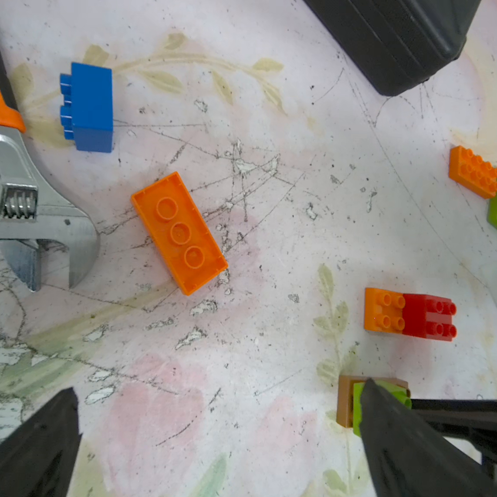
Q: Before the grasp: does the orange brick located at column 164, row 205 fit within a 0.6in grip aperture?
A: No.
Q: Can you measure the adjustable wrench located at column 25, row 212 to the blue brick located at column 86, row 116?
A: Approximately 2in.
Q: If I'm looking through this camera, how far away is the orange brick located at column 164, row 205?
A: Approximately 7in.
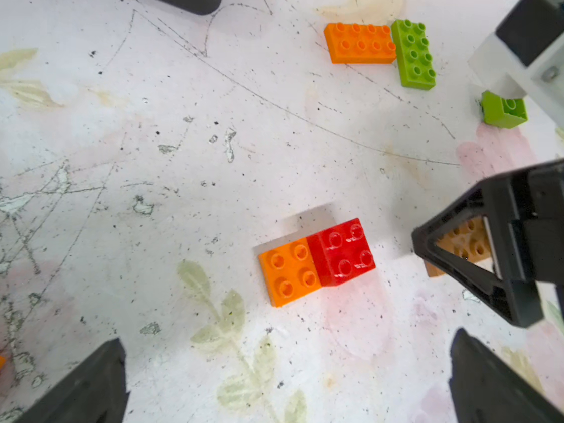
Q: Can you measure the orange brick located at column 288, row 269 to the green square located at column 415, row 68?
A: Approximately 8in.
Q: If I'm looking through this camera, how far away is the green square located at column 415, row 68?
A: Approximately 12in.
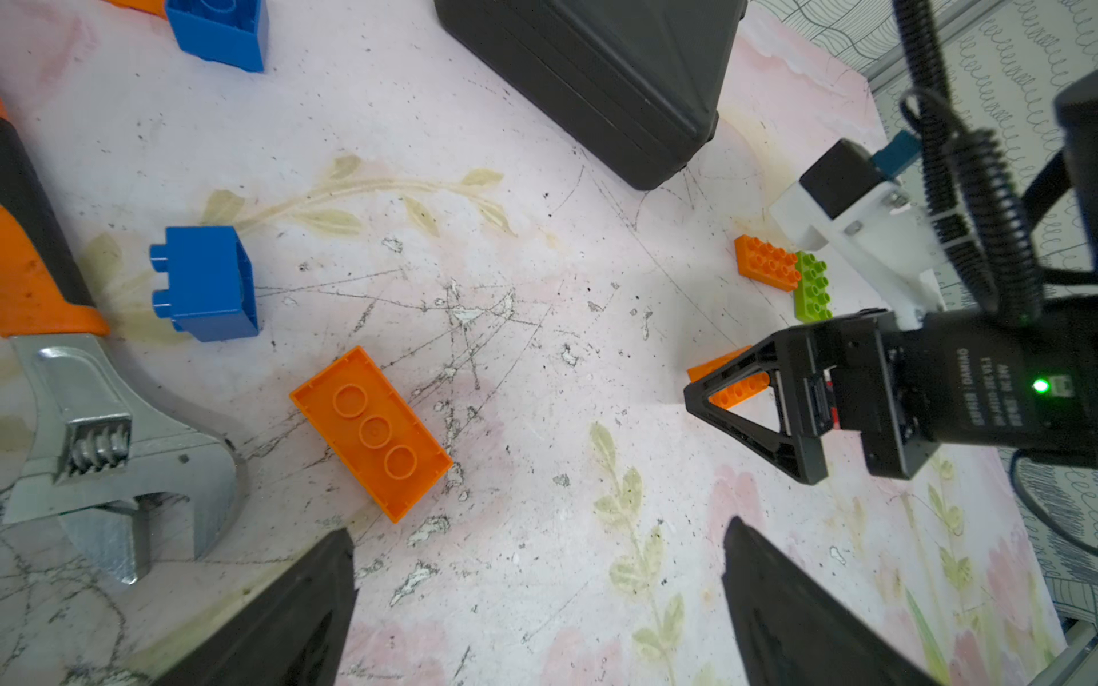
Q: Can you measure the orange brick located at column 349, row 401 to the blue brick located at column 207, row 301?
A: Approximately 2in.
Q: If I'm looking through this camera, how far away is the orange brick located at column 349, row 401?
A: Approximately 6in.
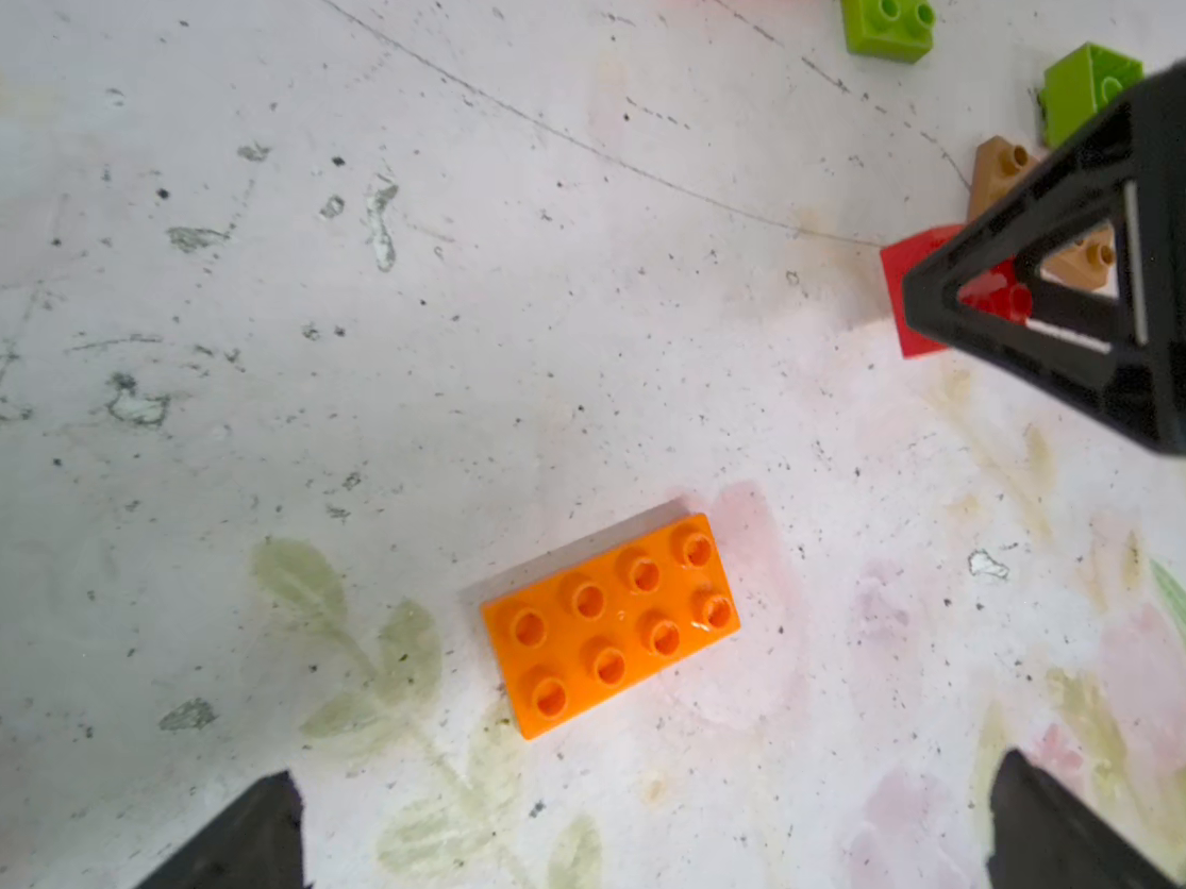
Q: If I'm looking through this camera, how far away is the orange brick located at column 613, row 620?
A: Approximately 7in.
